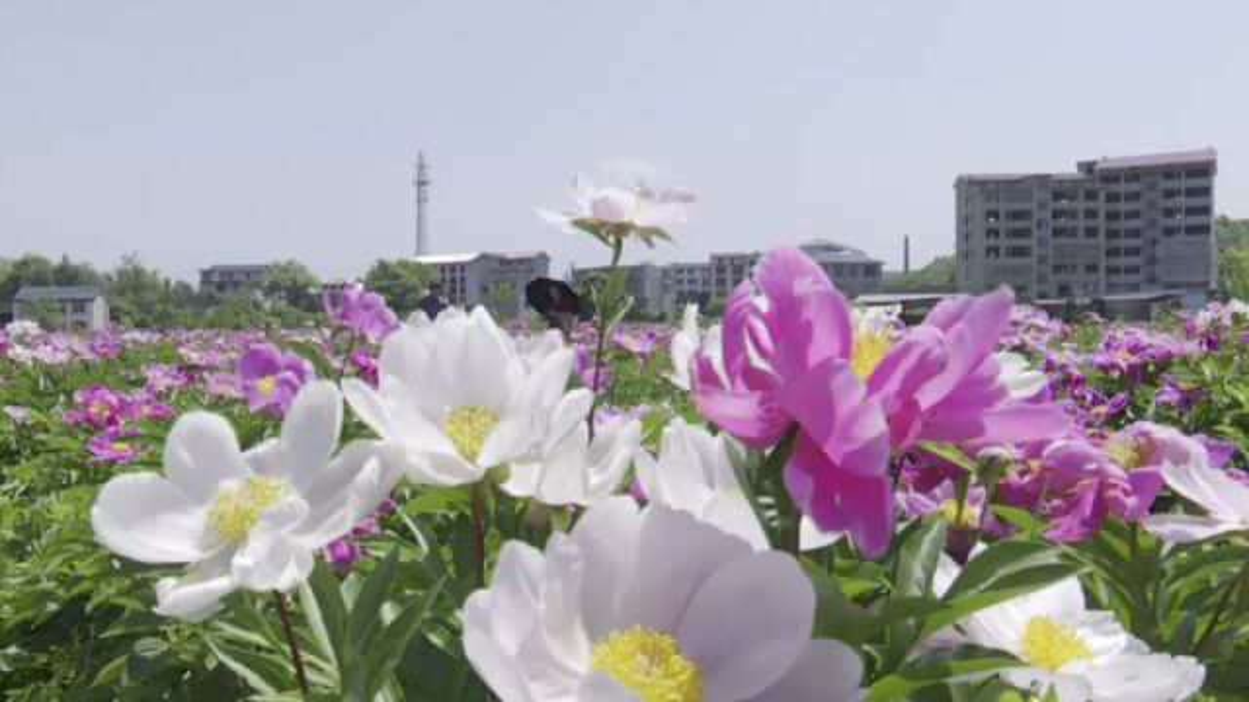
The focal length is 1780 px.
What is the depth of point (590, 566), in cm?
68.2
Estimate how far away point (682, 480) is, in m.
0.685
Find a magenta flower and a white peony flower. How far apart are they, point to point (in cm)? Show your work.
Magenta flower: at (805, 396), depth ≈ 68.1 cm
White peony flower: at (241, 502), depth ≈ 68.6 cm
Offset across the image ≈ 22.0 cm
Depth offset = 68.6 - 68.1 = 0.5 cm
Straight-line distance = √(offset across the image² + depth offset²) = √(22.0² + 0.5²) = 22.0 cm
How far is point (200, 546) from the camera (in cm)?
68.5
